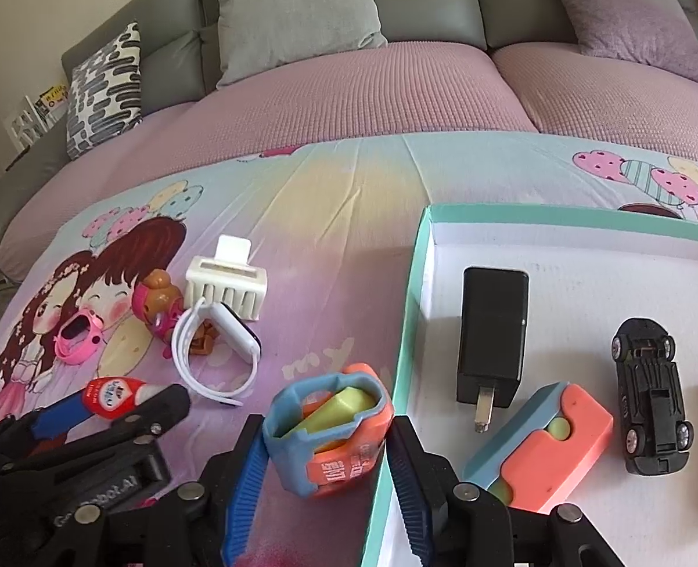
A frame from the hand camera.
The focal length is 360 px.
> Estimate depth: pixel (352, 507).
It's 5.5 in away.
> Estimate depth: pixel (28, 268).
It's 30.8 in away.
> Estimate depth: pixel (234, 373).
It's 8.0 in away.
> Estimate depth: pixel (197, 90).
It's 36.2 in away.
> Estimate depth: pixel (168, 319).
It's 8.5 in away.
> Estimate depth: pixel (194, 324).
It's 7.7 in away.
